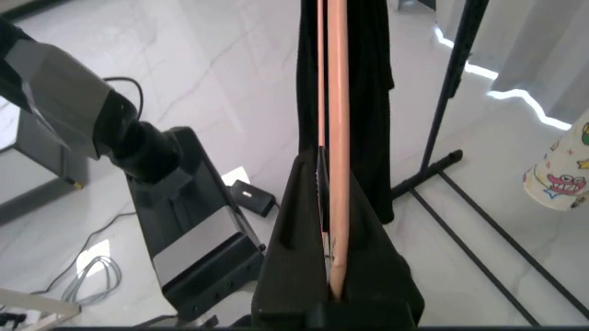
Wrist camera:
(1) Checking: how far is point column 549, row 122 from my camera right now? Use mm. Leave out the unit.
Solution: 1158
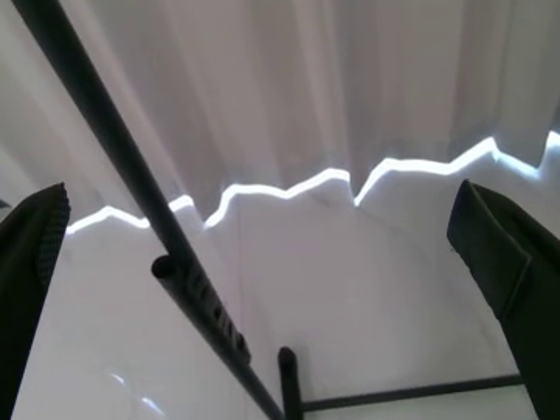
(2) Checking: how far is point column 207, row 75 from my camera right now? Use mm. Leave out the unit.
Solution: 1026
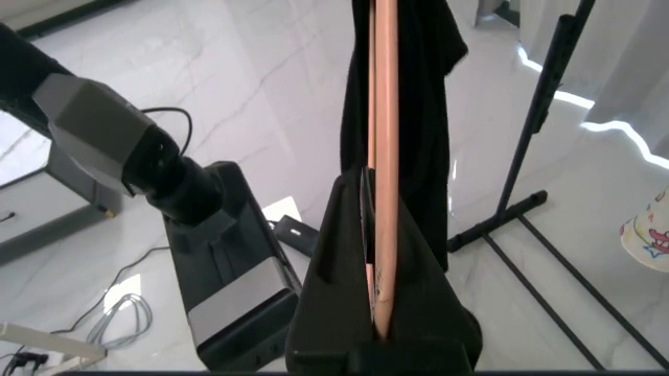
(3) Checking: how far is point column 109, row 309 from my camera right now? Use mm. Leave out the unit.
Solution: 1268
